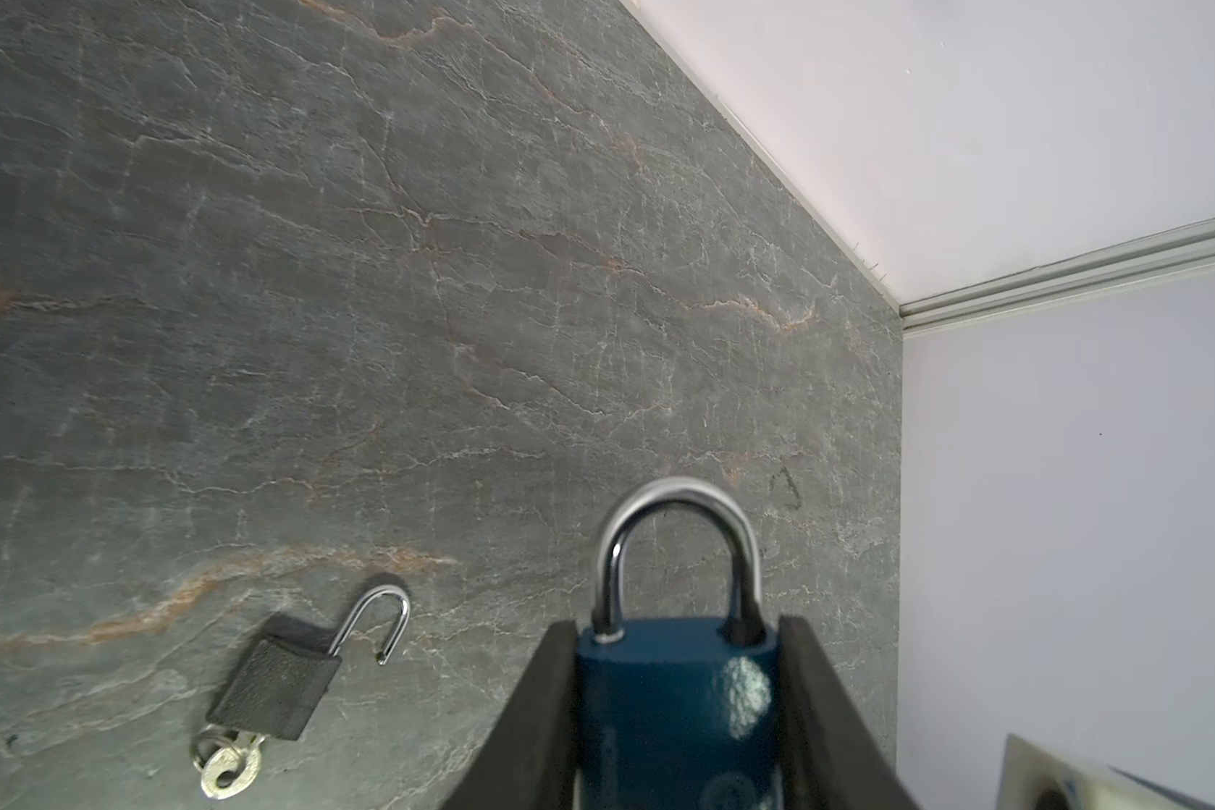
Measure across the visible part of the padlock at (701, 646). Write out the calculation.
Actual size ≈ 3.5 cm
Edges: (577, 648), (776, 645)
Apparent size = √((776 − 577)² + (648 − 645)²) = 199 px
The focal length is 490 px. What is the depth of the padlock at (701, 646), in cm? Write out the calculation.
Depth = focal length × actual size ÷ apparent size = 490 × 3.5 ÷ 199 = 8.6 cm
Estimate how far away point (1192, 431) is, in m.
0.479
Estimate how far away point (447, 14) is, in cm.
29.1
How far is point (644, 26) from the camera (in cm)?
41.0
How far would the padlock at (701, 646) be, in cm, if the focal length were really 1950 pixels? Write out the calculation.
Depth = focal length × actual size ÷ apparent size = 1950 × 3.5 ÷ 199 = 34.3 cm
